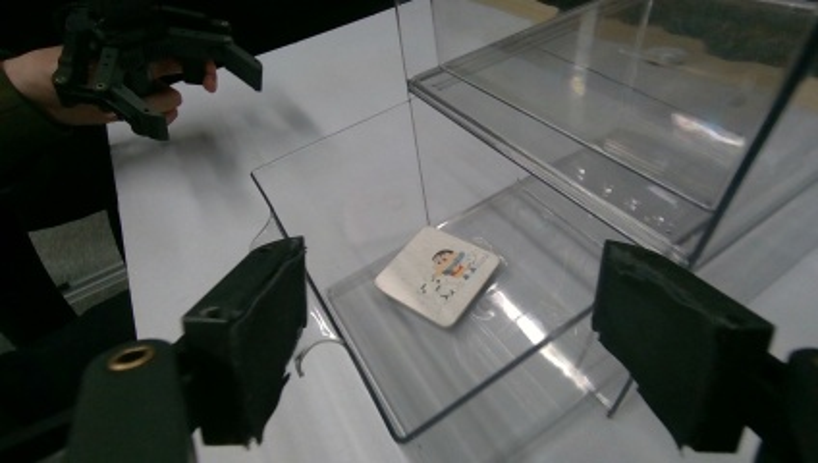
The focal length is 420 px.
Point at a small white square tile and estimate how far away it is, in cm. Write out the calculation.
Position in the image: (438, 272)
Edge pixels: (411, 309), (460, 237)
Size in the image = √((460 − 411)² + (309 − 237)²) = 87 px
Real size ≈ 5.7 cm
Distance = focal length × real size ÷ size in the image = 420 × 5.7 ÷ 87 = 27.5 cm
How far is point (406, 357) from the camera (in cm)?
23.2
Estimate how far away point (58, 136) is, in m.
0.374
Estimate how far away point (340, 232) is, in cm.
30.9
